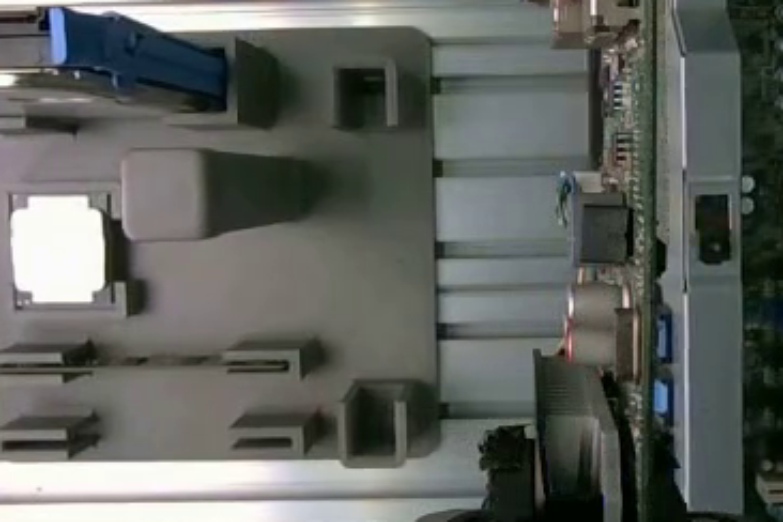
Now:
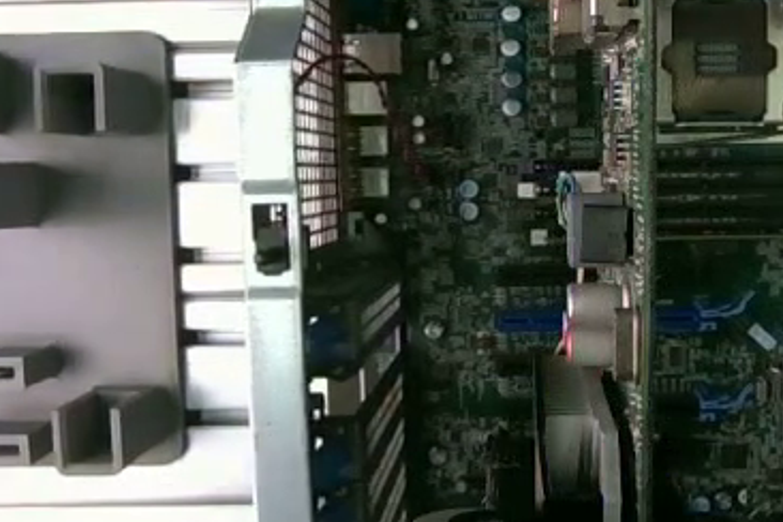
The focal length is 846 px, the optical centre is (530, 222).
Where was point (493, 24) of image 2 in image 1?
[766, 22]
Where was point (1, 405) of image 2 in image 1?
[260, 397]
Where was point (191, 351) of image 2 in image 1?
[447, 345]
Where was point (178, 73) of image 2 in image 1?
[437, 69]
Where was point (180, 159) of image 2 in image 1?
[439, 154]
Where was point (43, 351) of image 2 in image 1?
[308, 345]
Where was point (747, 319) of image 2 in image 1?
out of view
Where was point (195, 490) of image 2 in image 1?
[448, 483]
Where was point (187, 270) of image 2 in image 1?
[443, 264]
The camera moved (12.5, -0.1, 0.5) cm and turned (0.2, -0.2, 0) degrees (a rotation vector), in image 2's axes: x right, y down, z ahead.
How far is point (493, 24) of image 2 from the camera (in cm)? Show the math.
In image 1: (766, 22)
Lens distortion: small
Corrected for the turn = (766, 22) rotated by (-0.2, 0.2, 0) degrees = (769, 25)
Parallax in x = 769 − 493 = 276 px
Pixels from centre = 769 − 530 = 239 px
Depth = (focal length × move right − pixels from centre × move ahead) / parallax = (846 × 12.5 − 239 × 0.5) / 276 = (10575 − 119.5) / 276 = 10455.5 / 276 = 37.9 cm
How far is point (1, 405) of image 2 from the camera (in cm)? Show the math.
In image 1: (260, 397)
Lens distortion: small
Corrected for the turn = (260, 397) rotated by (-0.2, 0.2, 0) degrees = (263, 400)
Parallax in x = 263 − 1 = 262 px
Pixels from centre = 263 − 530 = -267 px
Depth = (focal length × move right − pixels from centre × move ahead) / parallax = (846 × 12.5 − (-267) × 0.5) / 262 = (10575 − (-133.5)) / 262 = 10708.5 / 262 = 40.9 cm
